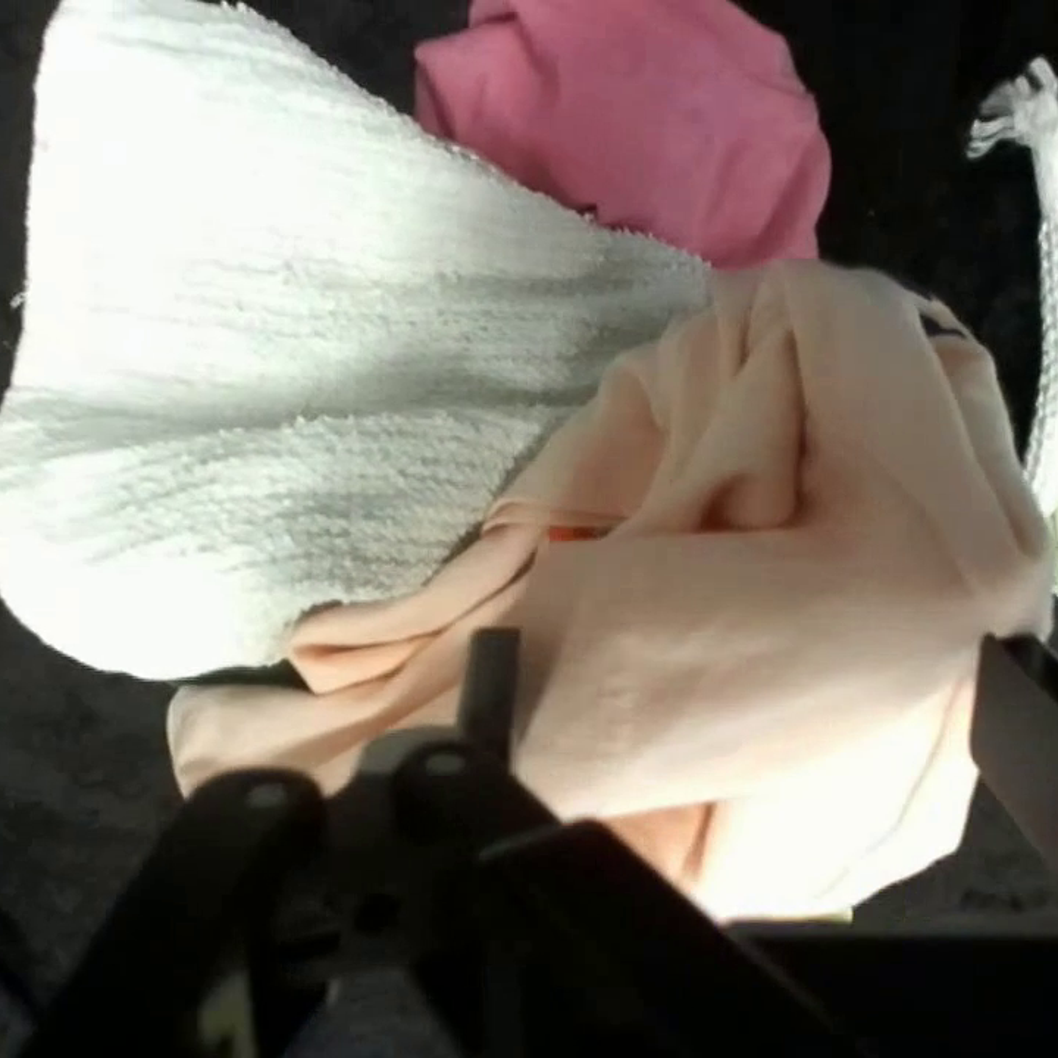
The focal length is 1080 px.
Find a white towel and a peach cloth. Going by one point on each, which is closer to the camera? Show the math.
White towel: pixel (324, 318), depth ≈ 25.0 cm
Peach cloth: pixel (788, 465), depth ≈ 18.9 cm
Depths: 18.9 < 25.0
Closer: peach cloth
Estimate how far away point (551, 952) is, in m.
0.088
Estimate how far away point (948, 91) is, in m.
0.293
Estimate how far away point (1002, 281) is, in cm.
32.2
